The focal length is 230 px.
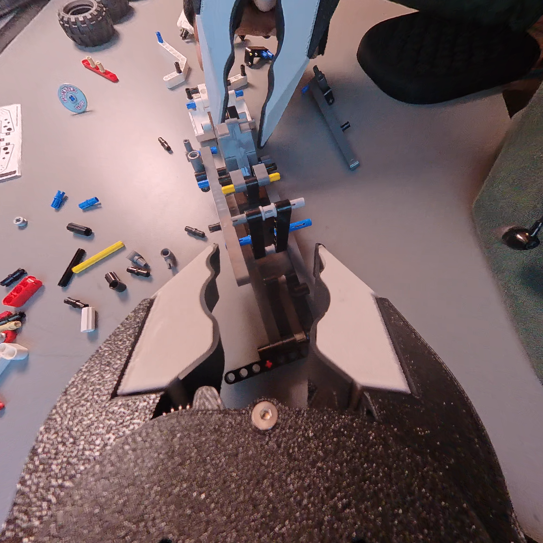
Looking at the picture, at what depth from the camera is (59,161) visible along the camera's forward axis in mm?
216

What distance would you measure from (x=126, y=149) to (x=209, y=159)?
12.2cm

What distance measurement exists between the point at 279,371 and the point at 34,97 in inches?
14.99

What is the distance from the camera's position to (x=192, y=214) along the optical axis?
193 mm

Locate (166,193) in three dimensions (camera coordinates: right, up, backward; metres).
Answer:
(-0.093, 0.069, -0.201)

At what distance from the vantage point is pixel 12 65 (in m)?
0.270

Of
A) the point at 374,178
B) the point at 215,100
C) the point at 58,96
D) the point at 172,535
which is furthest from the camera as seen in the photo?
the point at 58,96

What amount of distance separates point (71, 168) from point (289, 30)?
0.712 feet

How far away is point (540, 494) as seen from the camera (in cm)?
12.4

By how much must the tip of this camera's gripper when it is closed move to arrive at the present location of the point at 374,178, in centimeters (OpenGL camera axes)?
(9.2, 6.9, -5.1)

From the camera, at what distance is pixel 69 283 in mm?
172

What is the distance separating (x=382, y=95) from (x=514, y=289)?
0.222 meters

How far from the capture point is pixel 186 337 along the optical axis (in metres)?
0.075

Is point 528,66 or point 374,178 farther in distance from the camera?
point 528,66

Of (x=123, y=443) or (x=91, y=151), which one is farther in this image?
(x=91, y=151)

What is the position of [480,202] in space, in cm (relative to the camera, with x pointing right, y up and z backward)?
(16.8, 5.5, -18.3)

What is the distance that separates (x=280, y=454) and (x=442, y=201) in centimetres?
22.7

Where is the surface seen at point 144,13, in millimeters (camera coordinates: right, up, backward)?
(-171, 347, -307)

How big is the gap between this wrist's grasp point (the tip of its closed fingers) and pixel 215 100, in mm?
117

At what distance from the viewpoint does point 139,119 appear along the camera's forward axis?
0.235 metres

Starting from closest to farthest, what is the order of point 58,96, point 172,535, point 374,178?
point 172,535, point 374,178, point 58,96

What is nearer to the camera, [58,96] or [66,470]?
[66,470]

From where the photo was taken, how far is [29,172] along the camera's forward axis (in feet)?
0.694

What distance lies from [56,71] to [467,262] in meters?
0.467

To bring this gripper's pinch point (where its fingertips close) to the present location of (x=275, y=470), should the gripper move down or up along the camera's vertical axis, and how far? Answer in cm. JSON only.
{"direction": "down", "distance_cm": 5.3}

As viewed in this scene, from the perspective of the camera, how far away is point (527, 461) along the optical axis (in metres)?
0.129

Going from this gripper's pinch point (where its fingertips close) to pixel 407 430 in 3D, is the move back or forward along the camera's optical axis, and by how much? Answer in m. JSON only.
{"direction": "back", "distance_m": 0.099}
